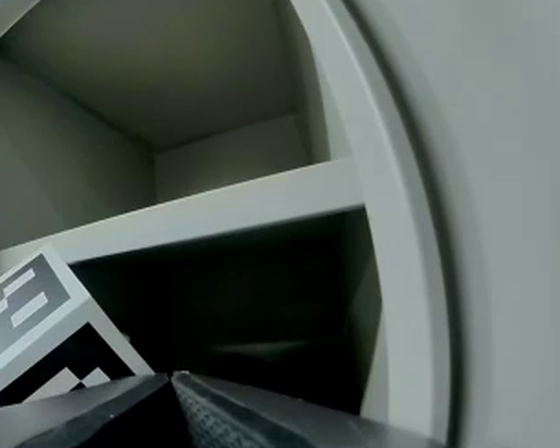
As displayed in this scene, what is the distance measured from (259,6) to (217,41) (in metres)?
0.065

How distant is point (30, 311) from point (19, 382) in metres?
0.027

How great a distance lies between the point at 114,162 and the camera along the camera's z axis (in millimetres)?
377

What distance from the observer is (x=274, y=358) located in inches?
16.98

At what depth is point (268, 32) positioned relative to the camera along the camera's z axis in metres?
0.307

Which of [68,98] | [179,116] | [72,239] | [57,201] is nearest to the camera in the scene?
[72,239]

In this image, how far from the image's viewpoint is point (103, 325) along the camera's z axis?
0.078 metres

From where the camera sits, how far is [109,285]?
0.308 metres

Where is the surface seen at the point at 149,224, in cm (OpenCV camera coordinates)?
(-6.1, 0.0, 12.2)

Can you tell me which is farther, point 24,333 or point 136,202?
point 136,202

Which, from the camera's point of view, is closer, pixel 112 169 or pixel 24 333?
pixel 24 333

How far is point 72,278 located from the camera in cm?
8.3

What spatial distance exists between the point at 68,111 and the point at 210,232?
0.331 metres

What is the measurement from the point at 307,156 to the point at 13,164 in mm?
420

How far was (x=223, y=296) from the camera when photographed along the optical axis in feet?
1.528

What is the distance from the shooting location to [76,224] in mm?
273

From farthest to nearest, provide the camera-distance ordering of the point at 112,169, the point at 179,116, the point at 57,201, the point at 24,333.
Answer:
the point at 179,116 → the point at 112,169 → the point at 57,201 → the point at 24,333

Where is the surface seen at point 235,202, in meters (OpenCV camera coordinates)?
(-0.018, -0.009, 0.120)

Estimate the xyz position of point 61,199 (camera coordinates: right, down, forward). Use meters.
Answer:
(-0.247, -0.033, 0.252)

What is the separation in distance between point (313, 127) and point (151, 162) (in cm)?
33.7

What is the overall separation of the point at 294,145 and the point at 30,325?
48.5 cm

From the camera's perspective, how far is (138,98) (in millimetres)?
345
